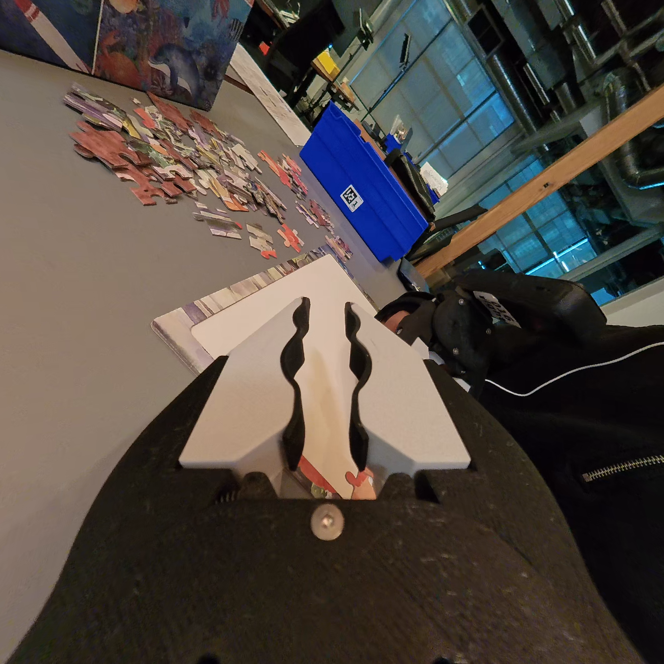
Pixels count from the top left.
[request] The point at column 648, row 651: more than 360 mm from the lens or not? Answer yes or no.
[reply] no
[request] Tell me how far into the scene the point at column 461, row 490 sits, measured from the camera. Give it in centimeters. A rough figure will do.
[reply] It's 6 cm away.
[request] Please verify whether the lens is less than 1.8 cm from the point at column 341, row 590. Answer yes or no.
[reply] no
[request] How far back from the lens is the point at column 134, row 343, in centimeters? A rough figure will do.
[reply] The point at column 134, row 343 sits about 14 cm away.
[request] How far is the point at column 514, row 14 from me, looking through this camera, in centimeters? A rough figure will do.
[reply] 346 cm, roughly.
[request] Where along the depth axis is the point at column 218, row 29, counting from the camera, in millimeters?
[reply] That's 280 mm.
